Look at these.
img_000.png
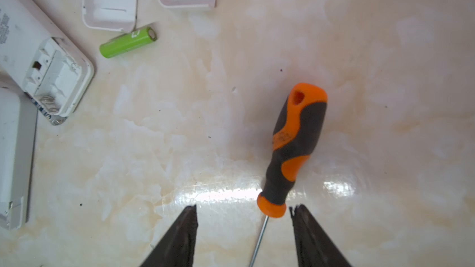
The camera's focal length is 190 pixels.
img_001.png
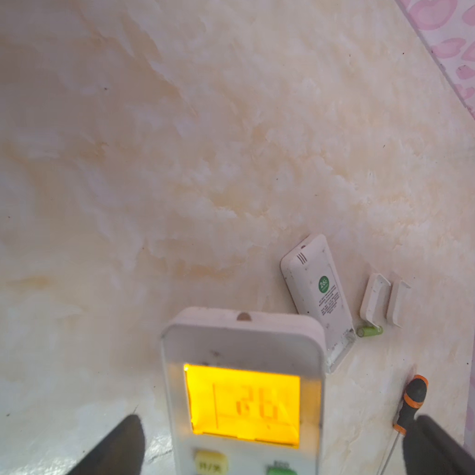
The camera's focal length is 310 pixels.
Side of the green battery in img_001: right.
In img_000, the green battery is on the left.
